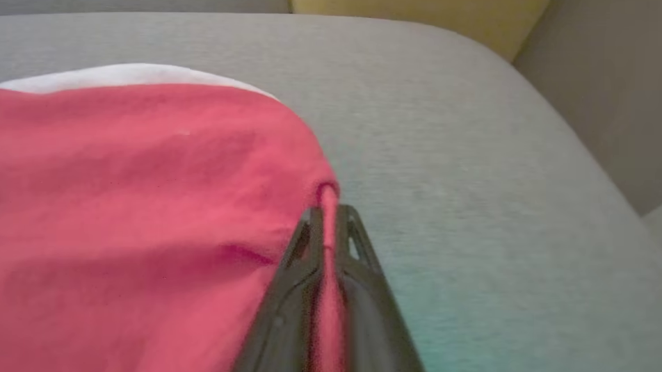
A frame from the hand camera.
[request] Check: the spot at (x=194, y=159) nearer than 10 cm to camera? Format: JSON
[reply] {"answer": false}
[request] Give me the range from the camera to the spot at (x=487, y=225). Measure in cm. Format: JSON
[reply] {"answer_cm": 17.3}
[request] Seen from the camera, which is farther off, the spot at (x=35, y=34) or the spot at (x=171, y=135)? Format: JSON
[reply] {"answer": "spot at (x=35, y=34)"}
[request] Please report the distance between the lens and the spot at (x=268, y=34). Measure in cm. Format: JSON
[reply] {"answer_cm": 26.1}
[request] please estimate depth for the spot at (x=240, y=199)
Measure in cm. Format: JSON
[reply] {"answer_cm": 14.8}
